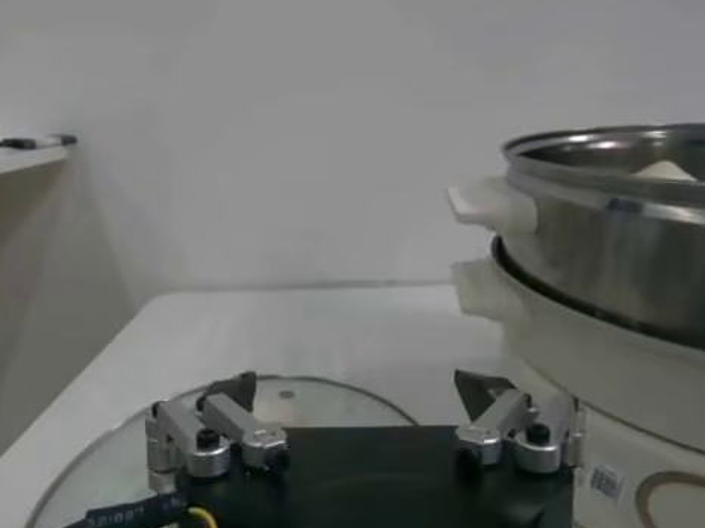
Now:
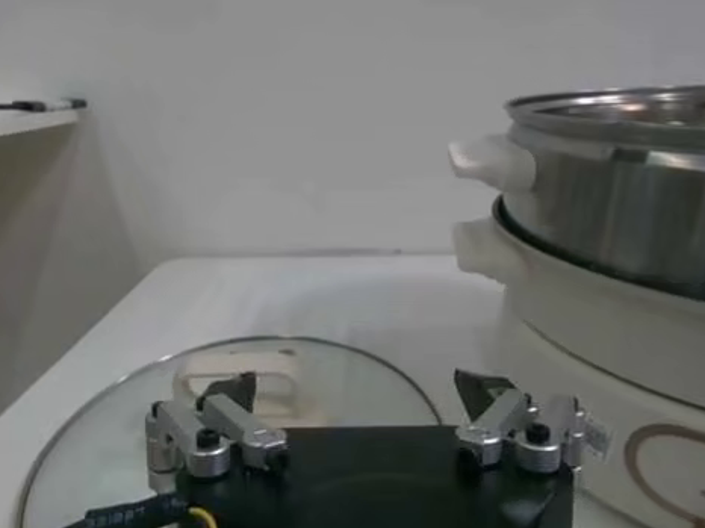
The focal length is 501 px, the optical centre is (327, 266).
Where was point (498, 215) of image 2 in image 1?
[497, 256]
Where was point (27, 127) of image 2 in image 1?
[16, 166]
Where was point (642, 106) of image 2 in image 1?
[633, 143]
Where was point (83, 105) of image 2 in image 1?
[74, 141]
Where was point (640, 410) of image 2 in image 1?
[650, 456]
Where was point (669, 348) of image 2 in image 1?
[673, 395]
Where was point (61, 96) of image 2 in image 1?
[51, 132]
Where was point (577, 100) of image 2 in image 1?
[571, 138]
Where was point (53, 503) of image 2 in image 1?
out of view
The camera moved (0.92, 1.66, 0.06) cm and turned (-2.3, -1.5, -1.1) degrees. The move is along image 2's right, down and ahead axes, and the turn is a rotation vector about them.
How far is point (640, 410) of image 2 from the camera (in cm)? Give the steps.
In image 1: (650, 456)
Lens distortion: small
Corrected for the turn = (650, 456) rotated by (2.3, 1.5, 1.1) degrees = (660, 443)
Disparity in y = 443 − 410 = 33 px
Pixels from centre = 443 − 266 = 177 px
Depth = (focal length × move down − pixels from centre × move ahead) ÷ disparity = (501 × 1.66 − 177 × 0.06) ÷ 33 = (831.66 − 10.62) ÷ 33 = 821.04 ÷ 33 = 24.9 cm
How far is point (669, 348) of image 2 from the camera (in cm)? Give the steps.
In image 1: (673, 395)
Lens distortion: small
Corrected for the turn = (673, 395) rotated by (2.3, 1.5, 1.1) degrees = (687, 383)
Disparity in y = 383 − 348 = 35 px
Pixels from centre = 383 − 266 = 117 px
Depth = (focal length × move down − pixels from centre × move ahead) ÷ disparity = (501 × 1.66 − 117 × 0.06) ÷ 35 = (831.66 − 7.02) ÷ 35 = 824.64 ÷ 35 = 23.6 cm
